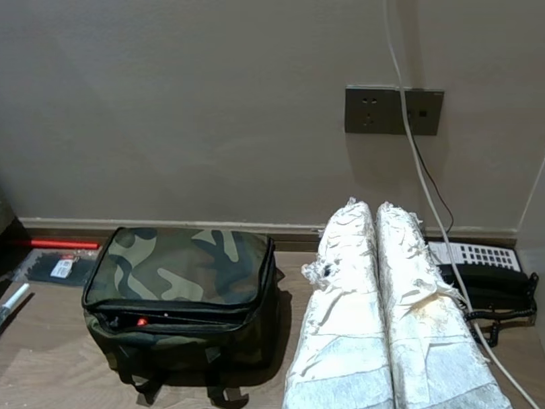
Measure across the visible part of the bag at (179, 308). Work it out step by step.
Actual span ≈ 26.2 cm
Edges: (177, 371), (183, 229)
Apparent span = sqrt((183 - 177)^2 + (371 - 229)^2) = 142 px
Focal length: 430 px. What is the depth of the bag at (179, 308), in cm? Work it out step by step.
Depth = focal length * actual span / apparent span = 430 * 26.2 / 142 = 79.3 cm
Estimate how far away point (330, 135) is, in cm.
84.5
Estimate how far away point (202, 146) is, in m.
0.872
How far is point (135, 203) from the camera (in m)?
0.982
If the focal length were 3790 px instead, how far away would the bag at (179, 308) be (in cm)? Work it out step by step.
Depth = focal length * actual span / apparent span = 3790 * 26.2 / 142 = 699.3 cm
